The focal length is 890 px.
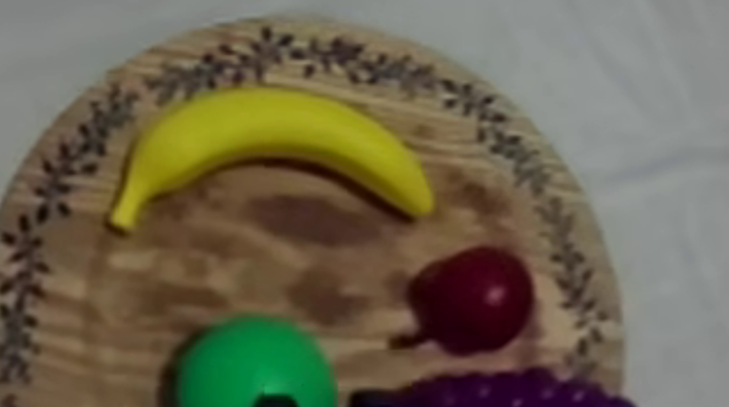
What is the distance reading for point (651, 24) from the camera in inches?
21.83

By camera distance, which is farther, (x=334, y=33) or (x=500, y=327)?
(x=334, y=33)

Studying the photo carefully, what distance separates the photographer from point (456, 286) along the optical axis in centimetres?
41.7

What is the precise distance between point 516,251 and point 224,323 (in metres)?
0.168

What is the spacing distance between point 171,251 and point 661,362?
0.906ft

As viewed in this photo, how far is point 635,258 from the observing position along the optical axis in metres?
0.496

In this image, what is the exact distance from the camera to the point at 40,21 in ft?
1.455

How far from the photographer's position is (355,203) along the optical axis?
0.457 meters

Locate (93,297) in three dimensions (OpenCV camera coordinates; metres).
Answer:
(-0.128, 0.044, 0.406)

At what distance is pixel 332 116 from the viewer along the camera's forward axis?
42.7 cm

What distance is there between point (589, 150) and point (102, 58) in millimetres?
279

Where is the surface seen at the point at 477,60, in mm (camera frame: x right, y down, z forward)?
(65, -82, 507)

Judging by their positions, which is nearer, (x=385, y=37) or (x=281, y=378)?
(x=281, y=378)

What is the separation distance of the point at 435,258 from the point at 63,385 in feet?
0.646

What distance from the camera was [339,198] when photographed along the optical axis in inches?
17.96

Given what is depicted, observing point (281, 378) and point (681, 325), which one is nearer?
point (281, 378)

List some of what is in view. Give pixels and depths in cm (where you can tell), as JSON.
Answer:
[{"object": "wooden board", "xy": [56, 332], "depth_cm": 39.3}, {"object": "pear", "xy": [249, 382]}]

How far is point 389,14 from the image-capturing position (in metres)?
0.500
